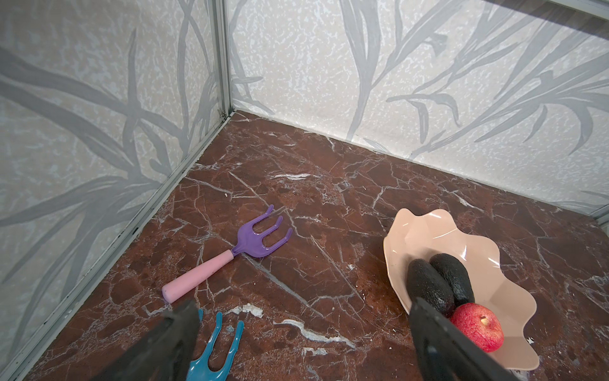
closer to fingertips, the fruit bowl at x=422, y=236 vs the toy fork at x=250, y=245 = The toy fork.
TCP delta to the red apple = 24.4 centimetres to the right / 20.0 centimetres down / 12.7 centimetres forward.
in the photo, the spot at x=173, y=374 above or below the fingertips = Below.
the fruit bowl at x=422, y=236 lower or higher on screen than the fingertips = Higher.
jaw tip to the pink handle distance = 28.3 centimetres.
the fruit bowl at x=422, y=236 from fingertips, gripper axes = 24.4 centimetres to the right / 18.4 centimetres down / 28.2 centimetres forward.
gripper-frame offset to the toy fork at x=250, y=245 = 8.8 centimetres to the left / 16.0 centimetres down / 23.2 centimetres forward.
